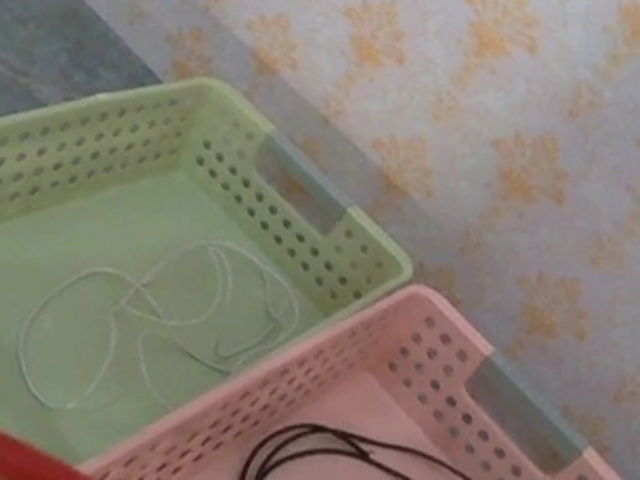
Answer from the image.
Camera-wise, the spot at pixel (420,237) or the spot at pixel (13,302), which is closer?

The spot at pixel (13,302), by the look of it.

Less than 20 centimeters between the lens and the spot at pixel (194,460)?

No

Along the viewing direction, how far away is the spot at pixel (521,286) (centimetres)?

Around 55.4 centimeters.

For my depth test, please say which of the spot at pixel (145,68) and the spot at pixel (221,166) is the farther object.

The more distant is the spot at pixel (145,68).

